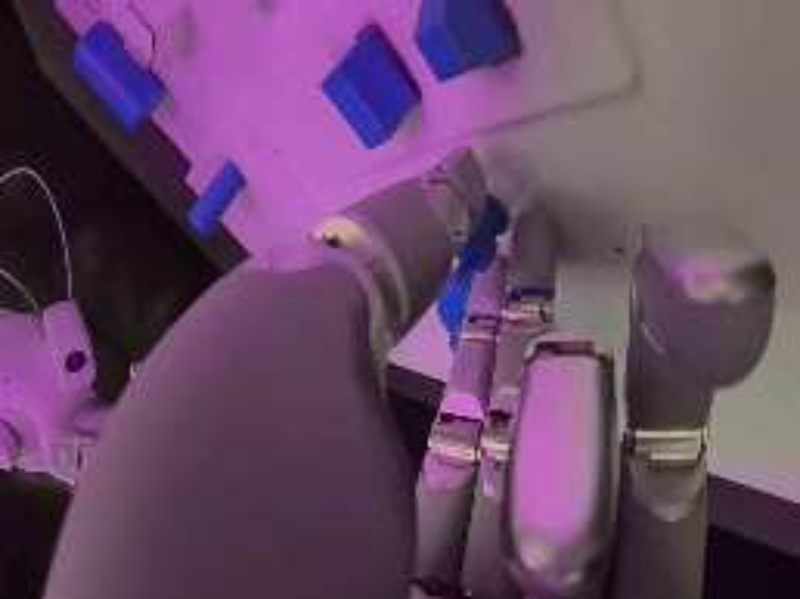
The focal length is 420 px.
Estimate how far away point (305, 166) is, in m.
0.190
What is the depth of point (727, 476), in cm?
15.1
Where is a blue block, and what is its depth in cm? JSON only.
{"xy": [370, 85], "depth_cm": 10.2}
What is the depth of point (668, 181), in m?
0.085
